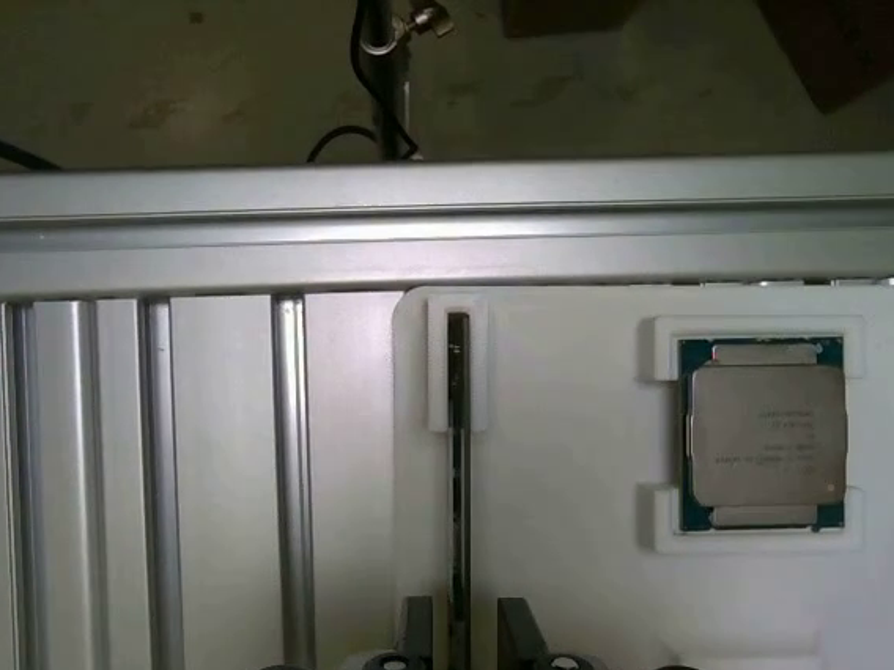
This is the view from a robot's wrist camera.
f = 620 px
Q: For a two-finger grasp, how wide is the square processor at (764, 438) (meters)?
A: Probably around 0.044 m.
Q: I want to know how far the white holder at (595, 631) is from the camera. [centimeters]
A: Close to 17.6 cm.
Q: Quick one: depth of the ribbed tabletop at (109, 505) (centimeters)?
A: 18.4 cm or so.
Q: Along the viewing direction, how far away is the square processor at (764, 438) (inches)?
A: 6.5 in or so.
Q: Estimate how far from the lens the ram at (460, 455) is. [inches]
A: Depth: 6.3 in.
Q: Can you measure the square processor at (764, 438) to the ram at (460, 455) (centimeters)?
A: About 8.2 cm.
